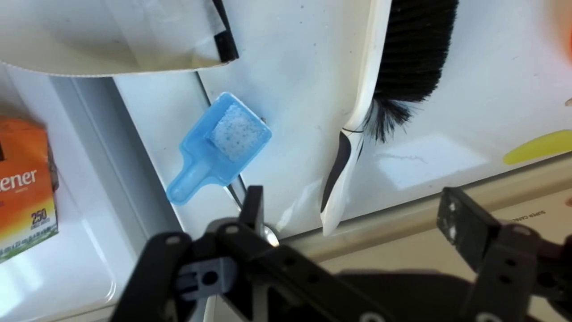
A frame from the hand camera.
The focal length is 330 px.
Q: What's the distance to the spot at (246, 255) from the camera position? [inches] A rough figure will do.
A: 4 inches.
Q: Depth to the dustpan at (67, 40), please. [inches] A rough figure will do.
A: Close to 13 inches.
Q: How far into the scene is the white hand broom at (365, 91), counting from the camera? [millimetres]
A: I'd estimate 315 millimetres.
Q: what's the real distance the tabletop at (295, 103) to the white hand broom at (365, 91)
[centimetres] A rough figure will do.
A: It comes to 7 centimetres.
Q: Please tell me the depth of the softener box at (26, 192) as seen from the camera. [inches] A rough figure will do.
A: 13 inches from the camera.
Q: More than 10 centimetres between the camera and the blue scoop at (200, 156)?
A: yep
